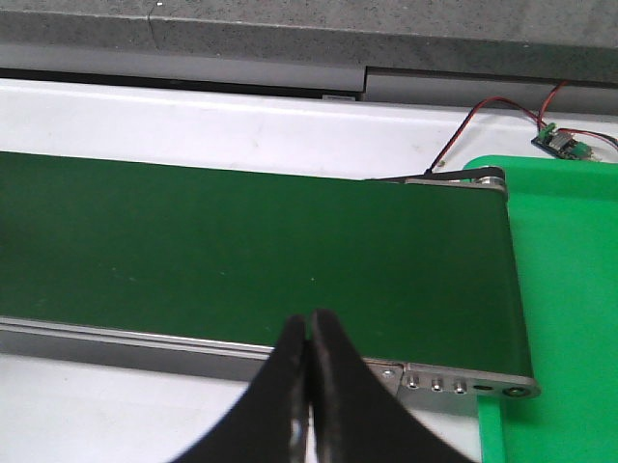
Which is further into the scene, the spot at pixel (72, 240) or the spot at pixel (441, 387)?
spot at pixel (72, 240)
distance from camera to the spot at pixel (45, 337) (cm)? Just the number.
32.9
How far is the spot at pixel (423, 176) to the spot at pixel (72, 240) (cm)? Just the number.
27.9
